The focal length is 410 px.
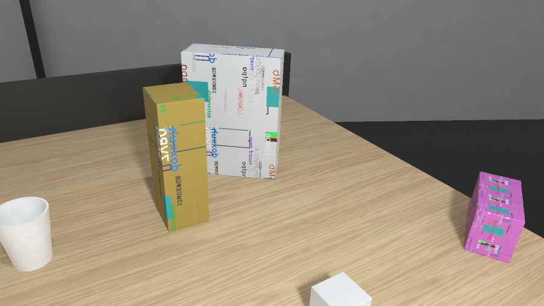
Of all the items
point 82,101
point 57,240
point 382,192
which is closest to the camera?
point 57,240

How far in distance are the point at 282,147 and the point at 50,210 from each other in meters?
0.45

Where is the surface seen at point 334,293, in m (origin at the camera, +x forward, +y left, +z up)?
(0.451, -0.068, -0.155)

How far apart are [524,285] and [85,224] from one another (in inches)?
24.46

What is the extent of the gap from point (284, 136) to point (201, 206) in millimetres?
356

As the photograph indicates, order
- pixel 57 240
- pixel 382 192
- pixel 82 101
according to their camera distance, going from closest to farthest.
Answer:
pixel 57 240, pixel 382 192, pixel 82 101

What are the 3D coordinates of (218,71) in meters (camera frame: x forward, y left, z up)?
(0.673, 0.087, 0.134)

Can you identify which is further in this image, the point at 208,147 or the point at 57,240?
the point at 208,147

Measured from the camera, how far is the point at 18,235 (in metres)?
0.49

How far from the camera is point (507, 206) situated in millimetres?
576

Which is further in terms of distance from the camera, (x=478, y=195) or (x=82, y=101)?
(x=82, y=101)

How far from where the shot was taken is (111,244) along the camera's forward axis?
57.9 cm

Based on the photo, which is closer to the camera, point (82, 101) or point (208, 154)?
point (208, 154)

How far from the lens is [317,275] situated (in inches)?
21.28

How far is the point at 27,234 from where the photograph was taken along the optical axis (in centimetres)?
49.7

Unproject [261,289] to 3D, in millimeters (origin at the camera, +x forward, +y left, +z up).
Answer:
(514, 13, -172)

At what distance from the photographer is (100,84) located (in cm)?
89.9

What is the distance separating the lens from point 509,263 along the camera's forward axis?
57.5 cm

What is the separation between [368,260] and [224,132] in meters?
0.33

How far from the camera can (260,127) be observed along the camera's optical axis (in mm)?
710

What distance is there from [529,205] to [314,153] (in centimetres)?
199.0

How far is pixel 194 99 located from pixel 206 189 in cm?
14.2

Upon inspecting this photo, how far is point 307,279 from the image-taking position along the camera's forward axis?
0.53 m
